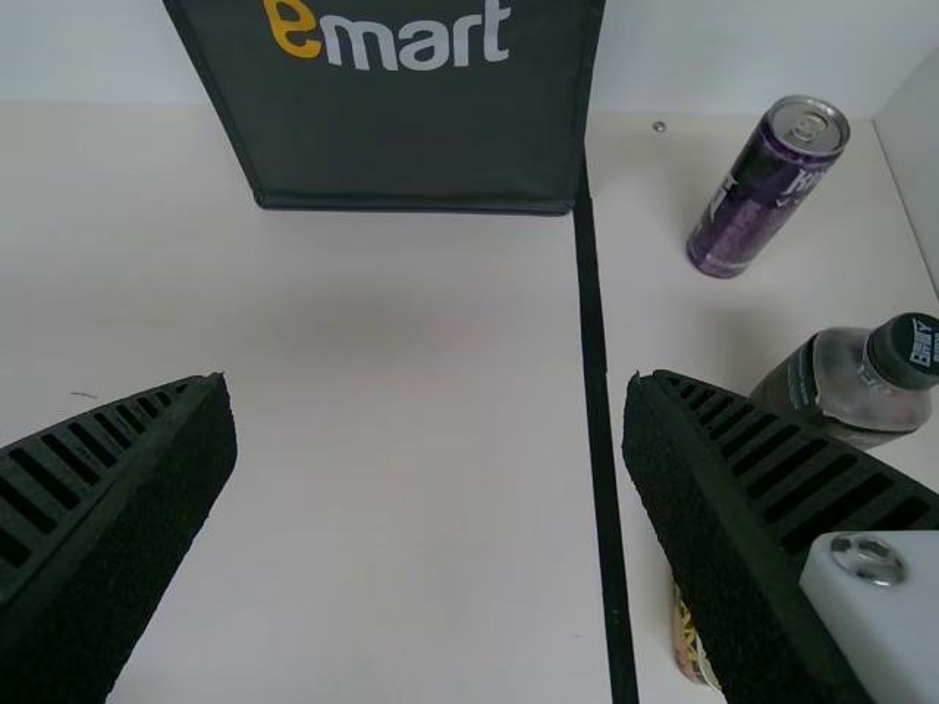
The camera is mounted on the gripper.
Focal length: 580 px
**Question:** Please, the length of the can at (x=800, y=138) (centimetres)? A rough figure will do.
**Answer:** 16 centimetres

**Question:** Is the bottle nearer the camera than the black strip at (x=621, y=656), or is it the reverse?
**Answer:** The bottle

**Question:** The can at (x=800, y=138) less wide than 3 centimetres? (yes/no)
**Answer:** No

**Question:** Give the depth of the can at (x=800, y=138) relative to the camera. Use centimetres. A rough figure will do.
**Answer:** 38 centimetres

